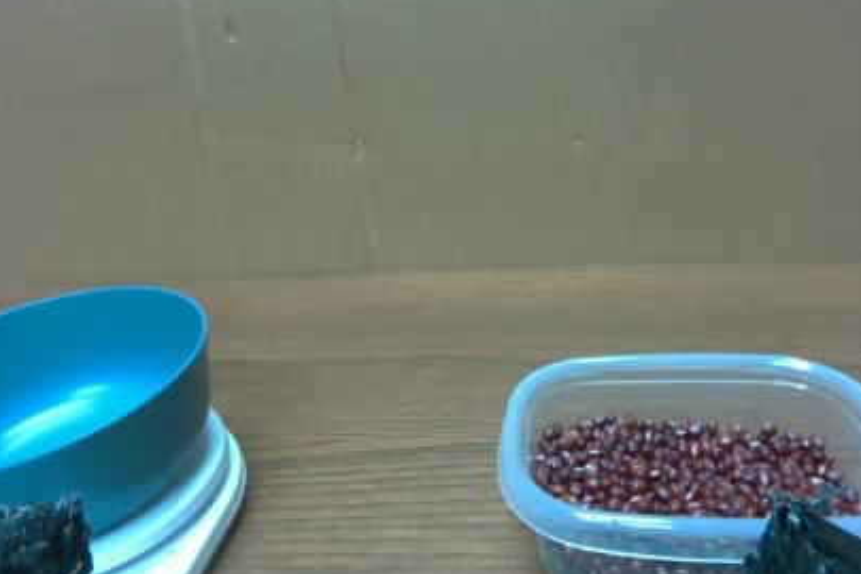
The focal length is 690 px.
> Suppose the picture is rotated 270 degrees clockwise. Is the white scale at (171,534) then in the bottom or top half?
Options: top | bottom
bottom
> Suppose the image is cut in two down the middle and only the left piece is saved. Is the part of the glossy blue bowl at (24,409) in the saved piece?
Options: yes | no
yes
